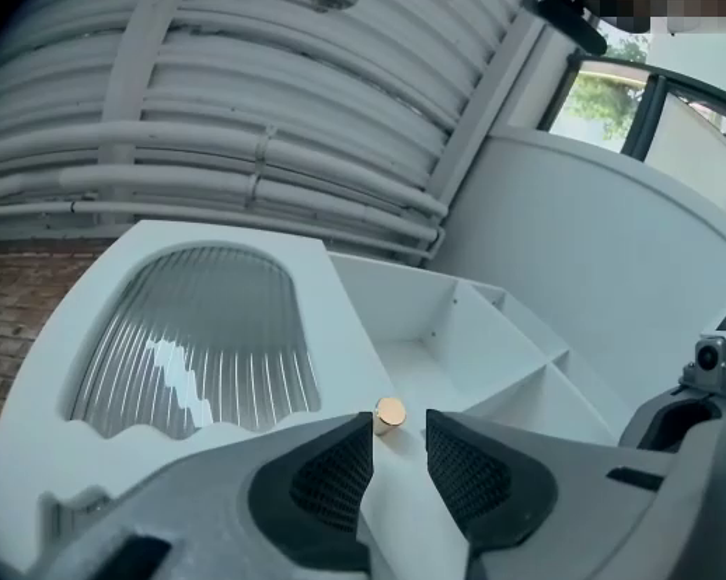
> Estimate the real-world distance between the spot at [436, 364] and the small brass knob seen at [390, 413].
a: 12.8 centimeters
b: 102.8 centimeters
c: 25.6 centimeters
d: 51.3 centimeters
d
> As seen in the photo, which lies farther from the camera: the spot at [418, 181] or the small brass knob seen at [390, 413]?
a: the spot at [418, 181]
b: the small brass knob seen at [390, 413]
a
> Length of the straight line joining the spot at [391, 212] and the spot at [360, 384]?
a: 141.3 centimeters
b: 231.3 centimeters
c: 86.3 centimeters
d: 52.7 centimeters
a
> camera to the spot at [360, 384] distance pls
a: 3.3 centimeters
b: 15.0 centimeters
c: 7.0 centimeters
b
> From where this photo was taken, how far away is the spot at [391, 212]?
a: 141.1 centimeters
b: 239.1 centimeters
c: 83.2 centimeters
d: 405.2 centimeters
a
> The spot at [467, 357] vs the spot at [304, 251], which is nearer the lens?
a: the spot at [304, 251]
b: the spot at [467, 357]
a
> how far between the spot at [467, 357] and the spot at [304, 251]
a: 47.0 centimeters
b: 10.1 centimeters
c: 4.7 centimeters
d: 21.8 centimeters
a
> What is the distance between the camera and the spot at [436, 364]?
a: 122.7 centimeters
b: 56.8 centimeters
b
